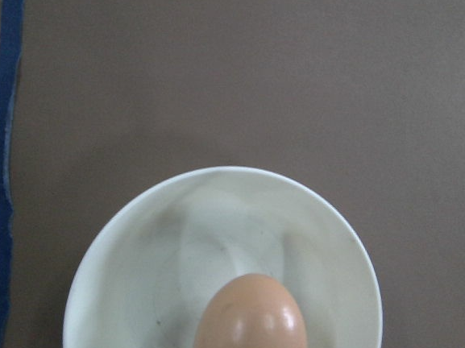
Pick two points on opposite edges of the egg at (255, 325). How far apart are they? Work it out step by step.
Physical span ≈ 4.3 cm
Edge pixels: (199, 325), (305, 325)
Apparent span = 305 − 199 = 106 px
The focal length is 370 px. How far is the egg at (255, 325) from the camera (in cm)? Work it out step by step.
Distance = focal length × physical span / apparent span = 370 × 4.3 / 106 = 15.0 cm
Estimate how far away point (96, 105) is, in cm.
17.9
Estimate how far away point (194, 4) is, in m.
0.188
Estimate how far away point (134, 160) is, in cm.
18.2
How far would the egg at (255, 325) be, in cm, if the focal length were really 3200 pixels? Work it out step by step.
Distance = focal length × physical span / apparent span = 3200 × 4.3 / 106 = 129.8 cm
